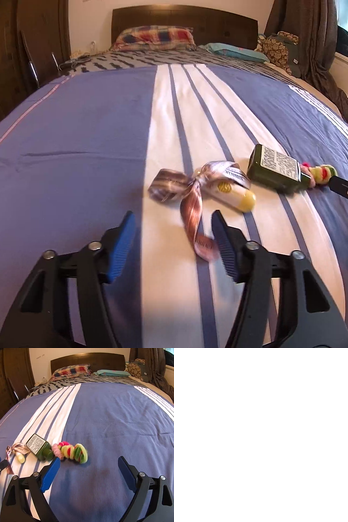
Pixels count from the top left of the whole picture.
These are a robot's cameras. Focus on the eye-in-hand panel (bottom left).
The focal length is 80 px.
Guess how far the scrunchies at (74, 452) is from the lens. Round it.
Answer:
13 cm
Is the surface at (118, 378) farther from the camera than the surface at (114, 495), or is it the other way around?
Answer:
the surface at (118, 378)
Measure the straight-line distance from the surface at (118, 378) to the scrunchies at (74, 452). Round it.
Answer:
109 cm
